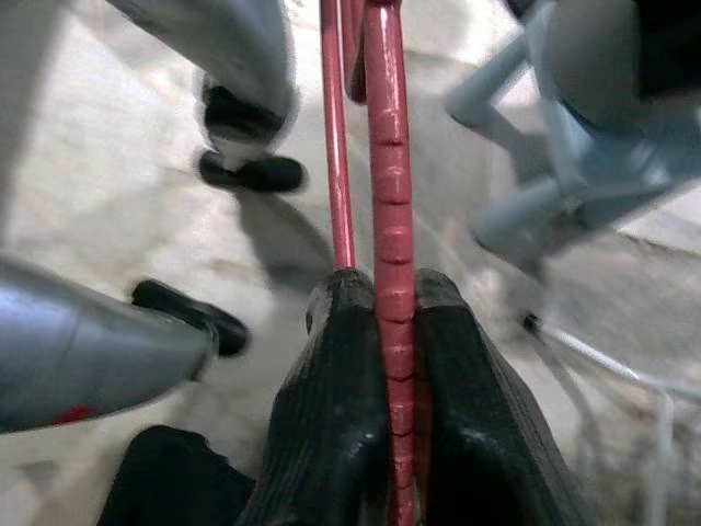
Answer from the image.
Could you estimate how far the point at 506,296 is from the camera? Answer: 0.836 m
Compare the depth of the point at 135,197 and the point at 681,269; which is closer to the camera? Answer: the point at 135,197
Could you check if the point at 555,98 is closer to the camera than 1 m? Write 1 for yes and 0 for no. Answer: 1
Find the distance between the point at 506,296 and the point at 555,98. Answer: 0.370 m
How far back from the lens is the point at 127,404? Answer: 0.319 m
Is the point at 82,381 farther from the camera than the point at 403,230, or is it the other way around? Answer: the point at 82,381
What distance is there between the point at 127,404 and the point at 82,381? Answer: 0.060 m
